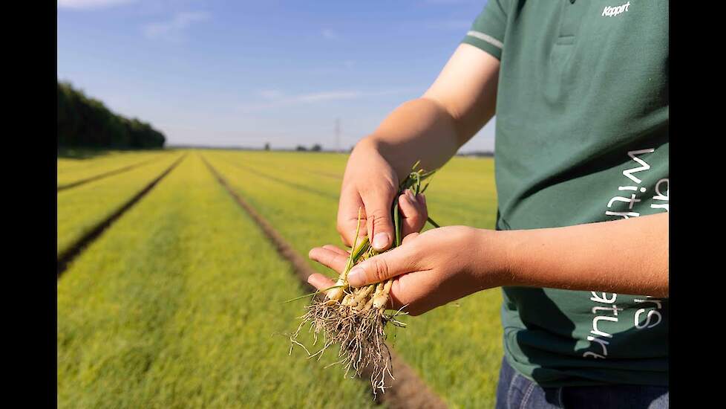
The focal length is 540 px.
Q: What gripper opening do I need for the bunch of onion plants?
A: Looks like 87 mm.
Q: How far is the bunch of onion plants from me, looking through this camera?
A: I'd say 491 mm.
